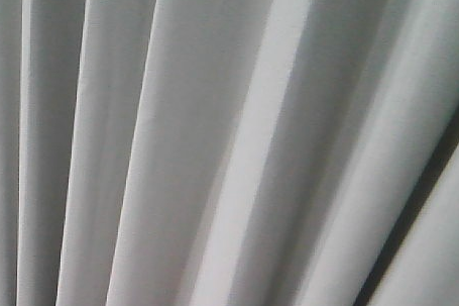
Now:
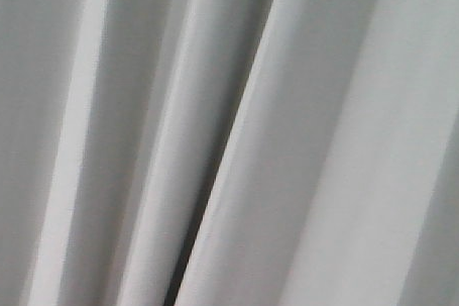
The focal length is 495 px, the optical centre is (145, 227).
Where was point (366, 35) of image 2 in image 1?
out of view
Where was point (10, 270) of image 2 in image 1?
[205, 150]
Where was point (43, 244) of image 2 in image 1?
[249, 116]
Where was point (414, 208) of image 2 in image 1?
out of view
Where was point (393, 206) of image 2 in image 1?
out of view
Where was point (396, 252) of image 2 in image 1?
out of view
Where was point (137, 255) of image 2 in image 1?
[385, 129]
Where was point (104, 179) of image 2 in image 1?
[346, 19]
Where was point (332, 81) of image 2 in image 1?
out of view
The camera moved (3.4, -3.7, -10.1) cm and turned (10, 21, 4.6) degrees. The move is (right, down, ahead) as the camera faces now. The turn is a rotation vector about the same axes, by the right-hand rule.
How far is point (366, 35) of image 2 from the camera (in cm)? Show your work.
Match in image 1: out of view, so can't triangulate
Depth: about 42.7 cm
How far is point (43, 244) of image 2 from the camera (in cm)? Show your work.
Match in image 1: (249, 116)
Lens distortion: small
Corrected for the turn = (249, 116) rotated by (-10, -21, -4.6) degrees = (59, 205)
Disparity in y = 205 - 244 = -39 px
Pixels from centre = 205 - 227 = -22 px
Depth = (focal length * move down - pixels from centre * move ahead) / disparity = (495 * (-3.7) - (-22) * (-10.1)) / (-39) = (-1831.5 - 222.2) / (-39) = -2053.7 / (-39) = 52.7 cm
